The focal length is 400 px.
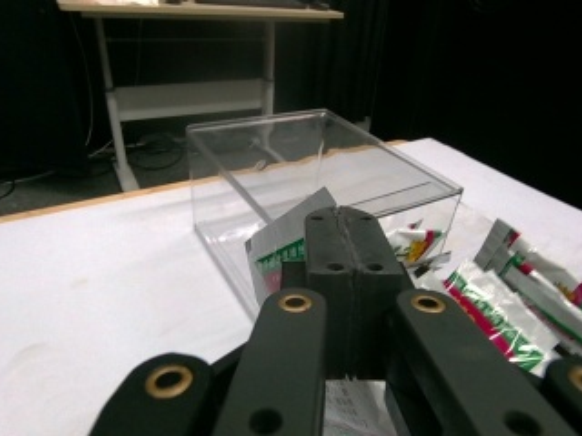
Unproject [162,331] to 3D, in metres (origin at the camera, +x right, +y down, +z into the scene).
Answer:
(-0.098, 0.087, 0.302)

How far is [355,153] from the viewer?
39.4 cm

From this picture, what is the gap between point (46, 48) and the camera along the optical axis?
4.235 ft

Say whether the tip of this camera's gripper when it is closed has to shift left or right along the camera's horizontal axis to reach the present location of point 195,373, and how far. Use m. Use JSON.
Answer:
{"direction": "left", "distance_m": 0.025}

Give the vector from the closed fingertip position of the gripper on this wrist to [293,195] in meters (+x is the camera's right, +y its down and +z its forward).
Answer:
(-0.008, -0.035, 0.357)

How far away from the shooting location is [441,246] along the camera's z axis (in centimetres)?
31.4

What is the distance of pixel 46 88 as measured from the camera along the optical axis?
1.371 meters

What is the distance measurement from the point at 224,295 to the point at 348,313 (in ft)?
0.887

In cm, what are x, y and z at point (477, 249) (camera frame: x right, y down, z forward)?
(13.7, 2.3, 28.7)

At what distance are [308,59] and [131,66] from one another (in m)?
0.952

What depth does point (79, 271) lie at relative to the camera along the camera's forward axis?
35.0 centimetres

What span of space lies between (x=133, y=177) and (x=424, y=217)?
1675 mm

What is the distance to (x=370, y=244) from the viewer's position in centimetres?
9.3

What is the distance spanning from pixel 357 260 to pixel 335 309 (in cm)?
1.2

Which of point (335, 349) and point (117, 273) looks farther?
point (117, 273)

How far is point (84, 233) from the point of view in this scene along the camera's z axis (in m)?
0.395

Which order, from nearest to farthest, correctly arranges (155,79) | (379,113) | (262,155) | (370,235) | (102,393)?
(370,235) < (102,393) < (262,155) < (379,113) < (155,79)

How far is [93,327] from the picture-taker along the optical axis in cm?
30.1

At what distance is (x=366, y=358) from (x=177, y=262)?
0.311 meters

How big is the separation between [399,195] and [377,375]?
8.54 inches

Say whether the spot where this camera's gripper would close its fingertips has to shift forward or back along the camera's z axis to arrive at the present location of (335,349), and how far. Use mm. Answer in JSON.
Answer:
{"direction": "back", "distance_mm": 30}

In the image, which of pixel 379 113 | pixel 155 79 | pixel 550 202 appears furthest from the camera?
pixel 155 79

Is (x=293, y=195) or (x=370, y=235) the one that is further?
(x=293, y=195)

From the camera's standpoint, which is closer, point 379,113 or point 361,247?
point 361,247

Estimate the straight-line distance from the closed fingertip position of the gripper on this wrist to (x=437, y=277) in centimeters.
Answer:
13.5

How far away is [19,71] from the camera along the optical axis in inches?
52.97

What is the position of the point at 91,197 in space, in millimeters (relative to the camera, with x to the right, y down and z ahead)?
(-809, -85, 1616)
